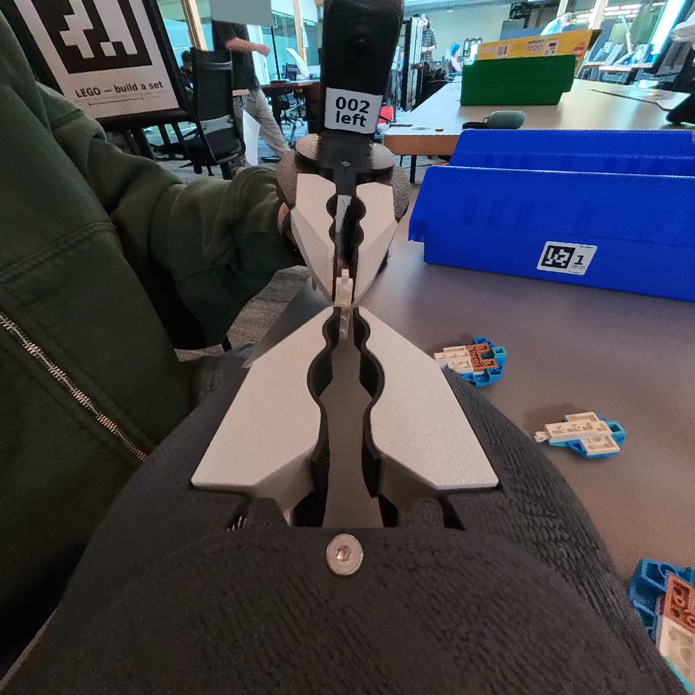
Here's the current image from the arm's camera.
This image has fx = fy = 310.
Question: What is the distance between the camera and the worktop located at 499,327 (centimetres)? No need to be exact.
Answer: 27 centimetres

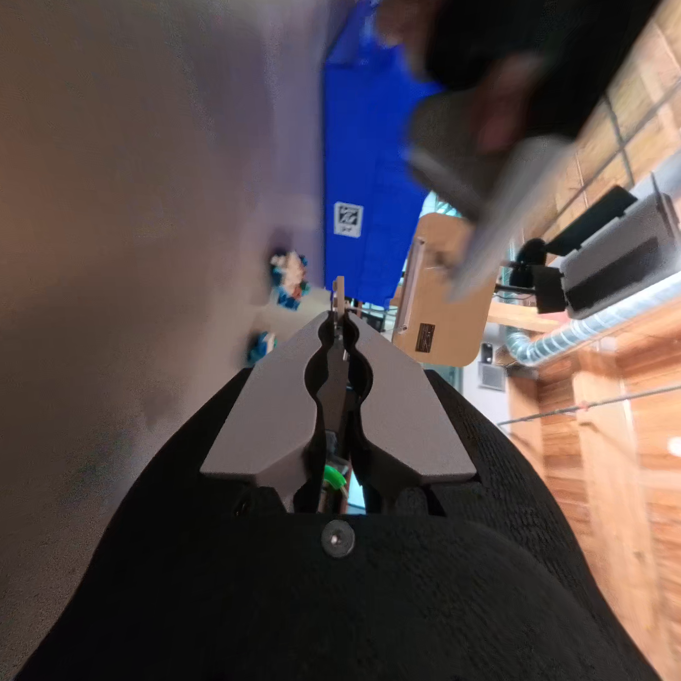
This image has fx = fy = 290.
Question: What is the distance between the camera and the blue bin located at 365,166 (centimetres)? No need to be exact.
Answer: 27 centimetres

